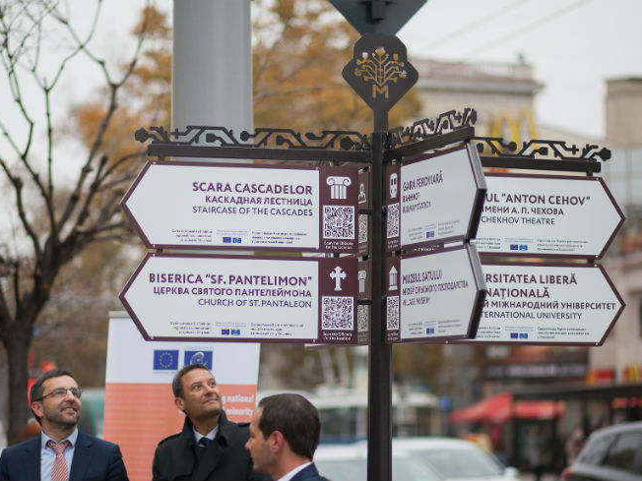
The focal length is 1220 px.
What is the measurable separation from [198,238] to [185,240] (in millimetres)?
58

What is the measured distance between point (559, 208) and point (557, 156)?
10.7 inches

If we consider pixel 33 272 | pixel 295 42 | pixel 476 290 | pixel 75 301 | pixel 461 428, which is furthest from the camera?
pixel 461 428

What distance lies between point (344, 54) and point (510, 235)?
15402 mm

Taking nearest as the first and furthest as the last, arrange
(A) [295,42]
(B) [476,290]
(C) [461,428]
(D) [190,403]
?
1. (B) [476,290]
2. (D) [190,403]
3. (A) [295,42]
4. (C) [461,428]

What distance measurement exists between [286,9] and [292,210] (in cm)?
1577

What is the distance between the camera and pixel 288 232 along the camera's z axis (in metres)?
5.41

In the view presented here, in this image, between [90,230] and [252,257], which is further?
[90,230]

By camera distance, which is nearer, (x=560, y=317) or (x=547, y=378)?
(x=560, y=317)

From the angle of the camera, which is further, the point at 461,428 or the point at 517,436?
the point at 461,428

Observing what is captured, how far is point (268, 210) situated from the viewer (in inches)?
213

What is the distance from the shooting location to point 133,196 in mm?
5325

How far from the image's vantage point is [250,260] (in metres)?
5.37

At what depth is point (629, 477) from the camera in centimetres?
1296

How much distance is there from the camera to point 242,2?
23.0 feet

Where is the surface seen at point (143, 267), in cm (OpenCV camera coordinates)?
(-78, 12, 529)

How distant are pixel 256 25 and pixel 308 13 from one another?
6.60 ft

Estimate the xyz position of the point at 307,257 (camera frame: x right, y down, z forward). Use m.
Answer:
(-0.06, 0.08, 5.45)

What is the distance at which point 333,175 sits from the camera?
5.50 metres

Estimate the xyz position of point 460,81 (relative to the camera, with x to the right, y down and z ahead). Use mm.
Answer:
(8793, -10070, 76936)

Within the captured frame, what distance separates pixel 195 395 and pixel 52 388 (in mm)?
755

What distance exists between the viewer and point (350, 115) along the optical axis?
19.1 m

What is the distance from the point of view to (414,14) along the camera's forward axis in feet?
18.6
